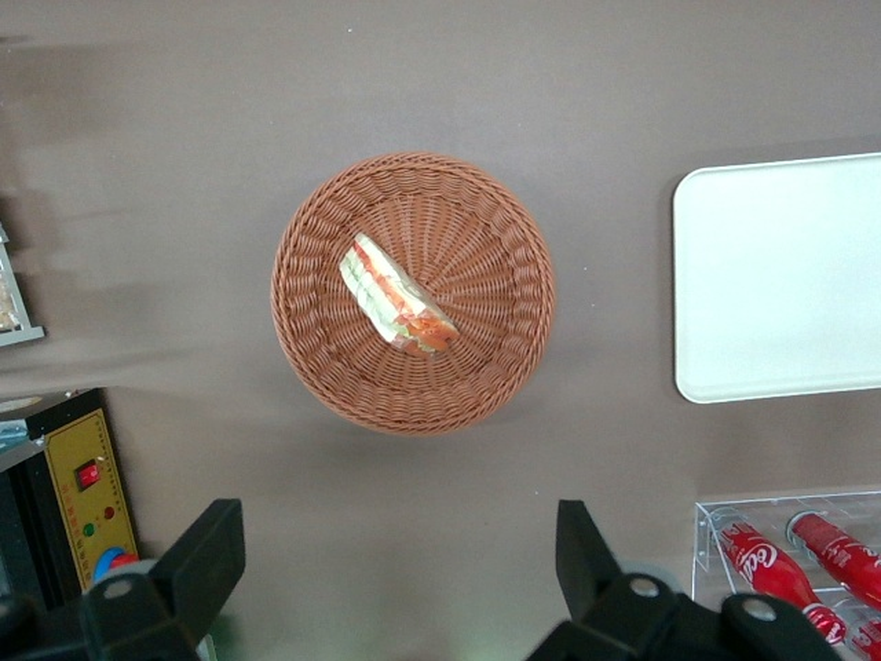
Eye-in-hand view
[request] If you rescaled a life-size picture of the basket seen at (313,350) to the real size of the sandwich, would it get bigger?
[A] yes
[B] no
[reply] [B] no
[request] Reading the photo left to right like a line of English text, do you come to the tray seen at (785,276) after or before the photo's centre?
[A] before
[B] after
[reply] [B] after
